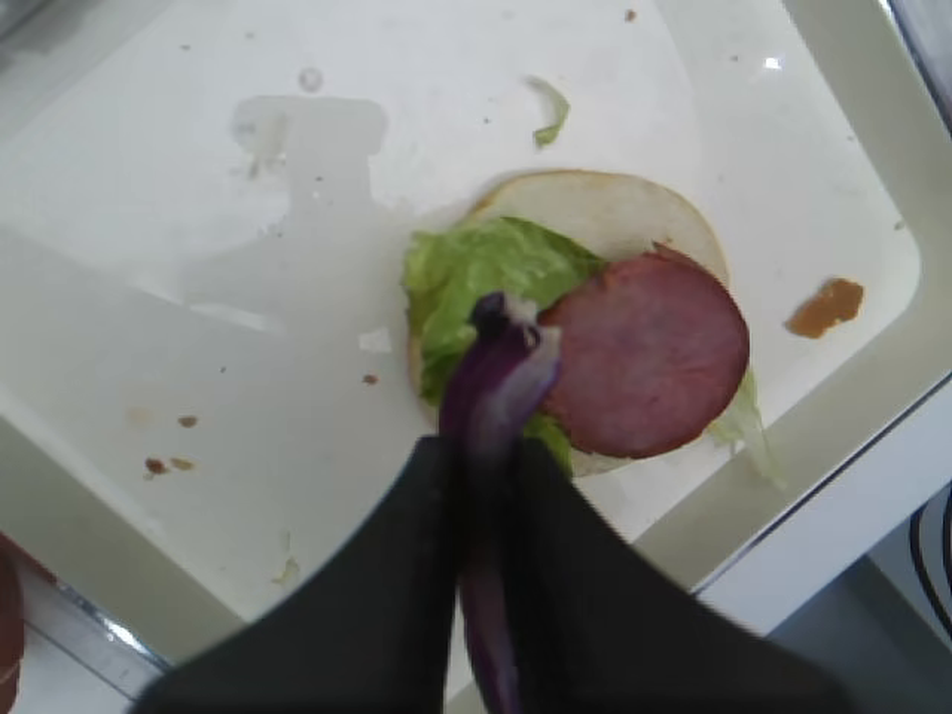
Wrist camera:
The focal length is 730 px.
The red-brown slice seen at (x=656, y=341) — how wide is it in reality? 2 inches
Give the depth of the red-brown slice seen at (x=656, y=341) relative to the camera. 8 inches
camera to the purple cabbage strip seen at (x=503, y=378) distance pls 4 inches
